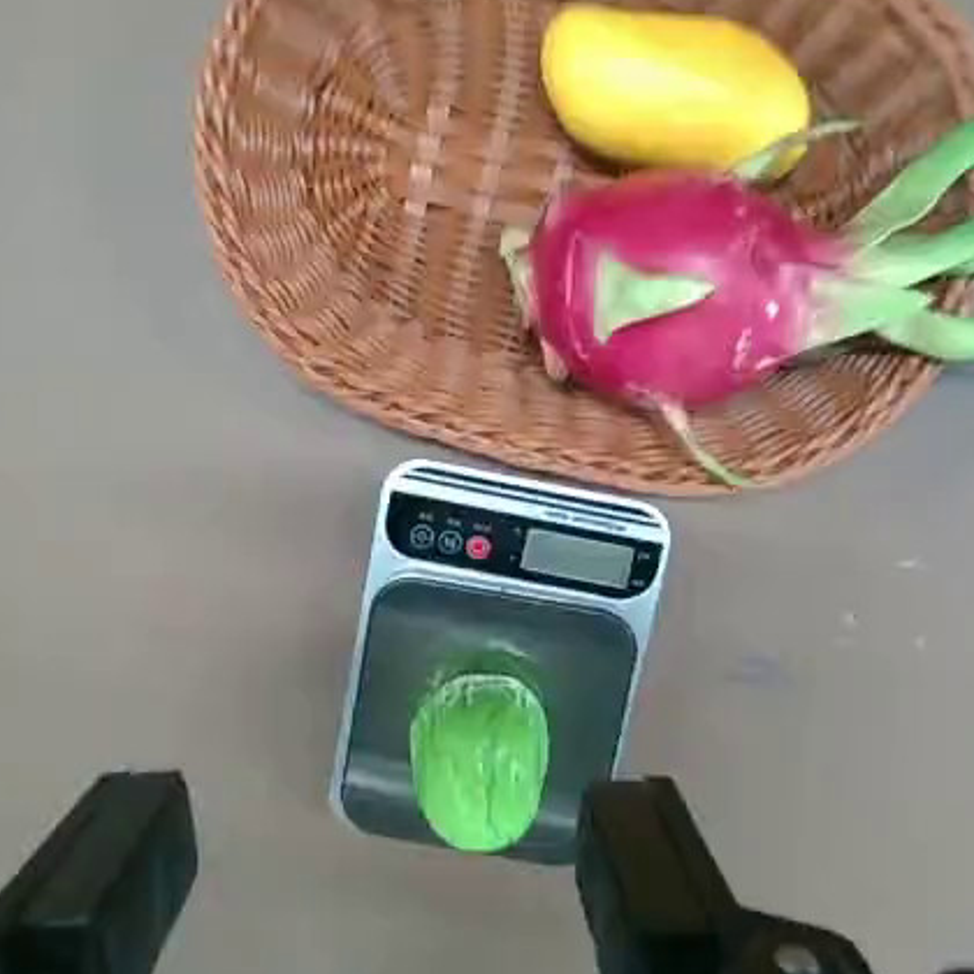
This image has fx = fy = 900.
How wide is the green apple located at (478, 757), for grasping purposes? Give it in cm.
Answer: 6.3
Range to the wicker basket located at (330, 226)? Give it in cm.
Answer: 44.3
Which has the larger depth value, the green apple located at (478, 757) or the white electronic scale located at (504, 562)?
Answer: white electronic scale
